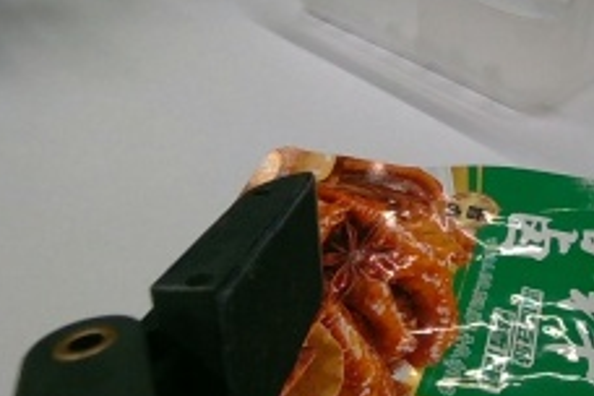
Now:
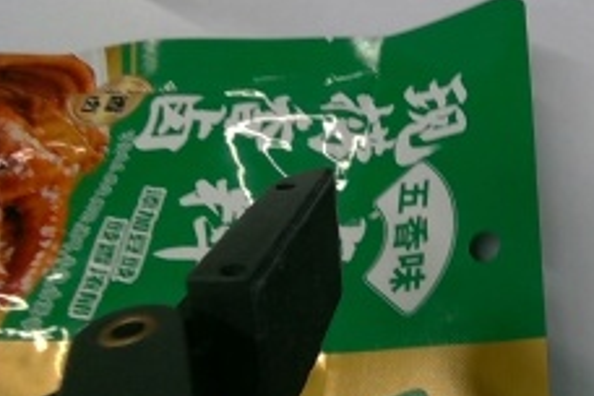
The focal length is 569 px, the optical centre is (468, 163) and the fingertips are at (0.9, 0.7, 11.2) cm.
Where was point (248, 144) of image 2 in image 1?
out of view
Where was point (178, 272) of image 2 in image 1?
[569, 366]
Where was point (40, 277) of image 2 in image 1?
[446, 349]
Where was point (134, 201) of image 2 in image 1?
[515, 298]
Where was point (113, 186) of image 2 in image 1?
[491, 282]
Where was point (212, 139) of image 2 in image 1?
[571, 256]
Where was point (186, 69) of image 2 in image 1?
[527, 194]
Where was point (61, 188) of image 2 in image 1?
[440, 276]
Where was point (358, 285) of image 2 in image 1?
out of view
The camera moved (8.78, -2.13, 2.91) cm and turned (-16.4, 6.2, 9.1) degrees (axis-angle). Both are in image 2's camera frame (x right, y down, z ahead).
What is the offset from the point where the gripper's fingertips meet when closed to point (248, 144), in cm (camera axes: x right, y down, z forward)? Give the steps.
Match in image 1: out of view, so can't triangulate
Depth by eye ~ 16.3 cm
Right of the camera = (x - centre x) * depth / focal length = (248 - 468) * 16.3 / 569 = -6.3 cm
Down from the camera = (y - centre y) * depth / focal length = (144 - 163) * 16.3 / 569 = -0.5 cm
Offset = (right, down, depth) - fingertips = (-6.3, -0.5, 16.3) - (0.9, 0.7, 11.2) = (-7.2, -1.2, 5.1) cm
Would the fingertips close on that exact spot? no
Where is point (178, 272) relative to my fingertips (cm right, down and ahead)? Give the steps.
Match in image 1: (569, 366)
Lens distortion: small
Without the rotation = (569, 366) rotated by (16.4, -6.2, -9.1) degrees = (519, 182)
Shift in x = 519 - 178 = 341 px
Pixels from centre = 519 - 468 = 51 px
Depth = (focal length * move right - pixels from centre * move ahead) / shift = (569 * 8.78 - 51 * 2.91) / 341 = (4995.82 - 148.41) / 341 = 4847.41 / 341 = 14.2 cm
Right of the camera = (x - centre x) * depth / focal length = (178 - 468) * 14.2 / 569 = -7.2 cm
Down from the camera = (y - centre y) * depth / focal length = (272 - 163) * 14.2 / 569 = 2.7 cm
Offset = (right, down, depth) - fingertips = (-7.2, 2.7, 14.2) - (0.9, 0.7, 11.2) = (-8.1, 2.0, 3.0) cm
Would the fingertips close on that exact spot? no
